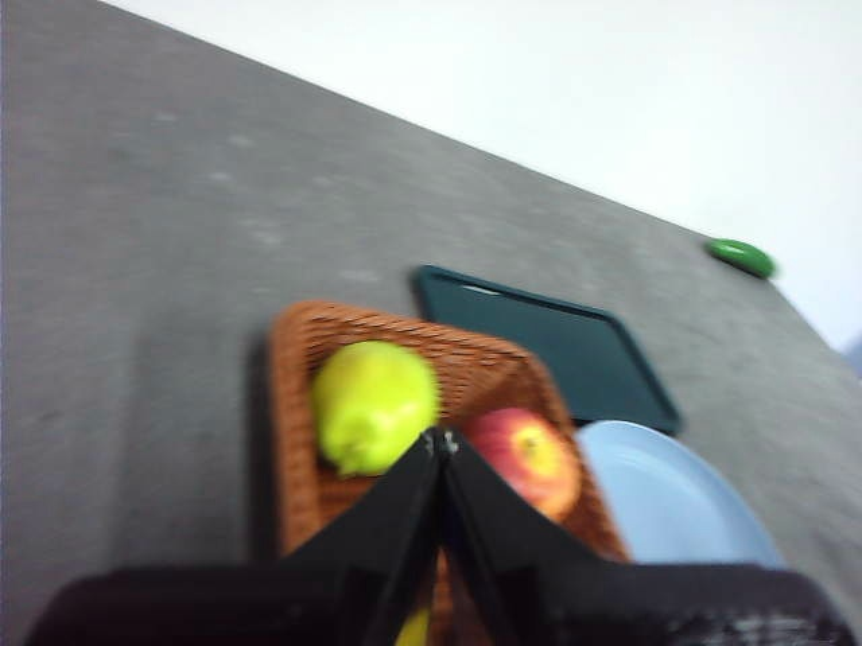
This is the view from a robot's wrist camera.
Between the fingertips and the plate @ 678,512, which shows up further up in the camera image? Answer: The fingertips are further up in the camera image.
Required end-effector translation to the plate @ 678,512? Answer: My fingers reach the plate @ 678,512 once I move 189 millimetres to the right, 241 millimetres down and 292 millimetres forward.
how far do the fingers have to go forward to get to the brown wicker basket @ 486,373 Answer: The along-axis distance from the fingertips to the brown wicker basket works out to 272 millimetres.
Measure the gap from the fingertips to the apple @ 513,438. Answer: The apple @ 513,438 lies roughly 209 millimetres from the fingertips.
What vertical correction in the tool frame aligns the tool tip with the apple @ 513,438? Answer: The gripper's vertical error to the apple @ 513,438, expressed in its own frame, is 104 millimetres down.
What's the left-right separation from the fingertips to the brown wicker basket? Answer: For the fingers to line up with the brown wicker basket, the hand should shift 32 millimetres to the right.
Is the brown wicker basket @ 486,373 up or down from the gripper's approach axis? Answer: To aim directly at the brown wicker basket @ 486,373, the end effector must shift, in its own frame, down.
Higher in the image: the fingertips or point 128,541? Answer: The fingertips are higher in the image.
